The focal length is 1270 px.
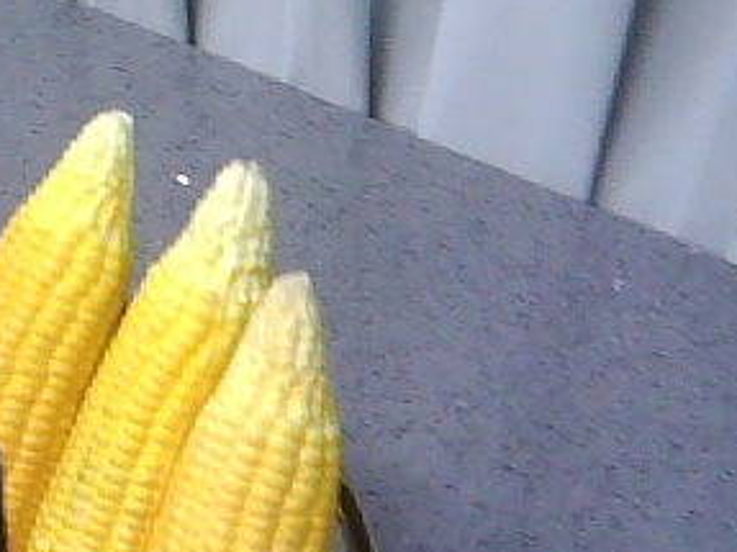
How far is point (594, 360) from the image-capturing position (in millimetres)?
582

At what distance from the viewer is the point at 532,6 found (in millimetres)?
600

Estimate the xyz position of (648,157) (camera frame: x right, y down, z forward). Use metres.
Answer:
(0.142, -0.060, 0.641)

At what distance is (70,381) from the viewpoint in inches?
13.96

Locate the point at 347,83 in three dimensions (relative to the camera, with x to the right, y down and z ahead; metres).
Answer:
(-0.011, -0.105, 0.694)

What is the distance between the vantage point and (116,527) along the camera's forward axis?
1.110ft

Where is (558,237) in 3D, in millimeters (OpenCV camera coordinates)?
(96, -19, 641)

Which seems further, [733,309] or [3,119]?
[3,119]

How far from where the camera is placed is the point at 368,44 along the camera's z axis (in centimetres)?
67.3

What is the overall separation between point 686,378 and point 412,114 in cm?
21.4

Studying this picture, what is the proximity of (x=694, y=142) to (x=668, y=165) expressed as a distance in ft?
0.066

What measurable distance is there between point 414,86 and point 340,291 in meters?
0.141

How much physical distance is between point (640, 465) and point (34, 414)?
0.926ft

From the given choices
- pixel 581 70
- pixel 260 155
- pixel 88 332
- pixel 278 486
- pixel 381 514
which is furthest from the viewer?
pixel 260 155

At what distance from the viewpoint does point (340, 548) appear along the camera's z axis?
34.0 cm

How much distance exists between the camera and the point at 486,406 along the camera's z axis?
55.7 cm

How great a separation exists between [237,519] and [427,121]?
409 mm

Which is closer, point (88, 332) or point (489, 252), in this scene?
point (88, 332)

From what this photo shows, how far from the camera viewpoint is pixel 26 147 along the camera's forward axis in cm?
65.5

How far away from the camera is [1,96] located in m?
0.683

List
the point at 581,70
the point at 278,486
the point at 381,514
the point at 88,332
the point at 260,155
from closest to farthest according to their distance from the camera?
the point at 278,486, the point at 88,332, the point at 381,514, the point at 581,70, the point at 260,155

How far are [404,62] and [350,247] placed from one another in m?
0.117

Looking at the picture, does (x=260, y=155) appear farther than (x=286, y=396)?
Yes
